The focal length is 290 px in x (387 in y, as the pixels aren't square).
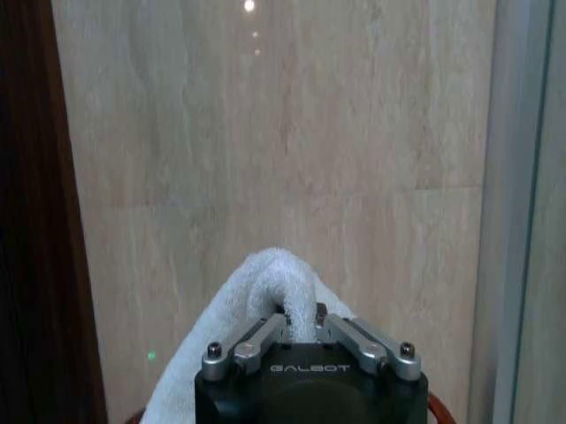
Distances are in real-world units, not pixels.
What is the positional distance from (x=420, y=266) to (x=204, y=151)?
1.042 ft

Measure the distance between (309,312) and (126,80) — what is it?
330 millimetres

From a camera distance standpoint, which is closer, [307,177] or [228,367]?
[228,367]

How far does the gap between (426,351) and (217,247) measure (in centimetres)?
32.2

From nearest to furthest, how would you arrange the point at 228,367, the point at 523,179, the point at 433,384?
the point at 228,367
the point at 523,179
the point at 433,384

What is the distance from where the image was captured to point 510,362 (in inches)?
15.44

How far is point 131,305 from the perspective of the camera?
15.84 inches

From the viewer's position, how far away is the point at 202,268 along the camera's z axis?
1.301ft

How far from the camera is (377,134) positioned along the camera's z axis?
14.74 inches

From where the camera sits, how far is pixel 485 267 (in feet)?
1.27

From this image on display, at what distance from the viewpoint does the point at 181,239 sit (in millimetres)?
390

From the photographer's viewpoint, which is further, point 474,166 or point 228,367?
point 474,166

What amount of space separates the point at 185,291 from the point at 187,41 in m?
0.25

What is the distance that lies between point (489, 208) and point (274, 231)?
287 mm

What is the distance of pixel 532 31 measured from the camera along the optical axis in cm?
32.4

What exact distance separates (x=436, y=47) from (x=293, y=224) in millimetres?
249

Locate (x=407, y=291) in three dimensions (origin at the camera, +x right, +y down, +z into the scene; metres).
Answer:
(0.172, 0.079, 0.406)

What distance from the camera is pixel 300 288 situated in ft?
0.61

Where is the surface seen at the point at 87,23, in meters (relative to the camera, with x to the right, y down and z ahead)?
(-0.243, -0.179, 0.349)

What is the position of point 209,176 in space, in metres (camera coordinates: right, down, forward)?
(-0.101, -0.041, 0.378)

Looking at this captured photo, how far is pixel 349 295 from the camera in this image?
40.4 cm

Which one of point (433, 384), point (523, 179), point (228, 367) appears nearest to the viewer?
point (228, 367)
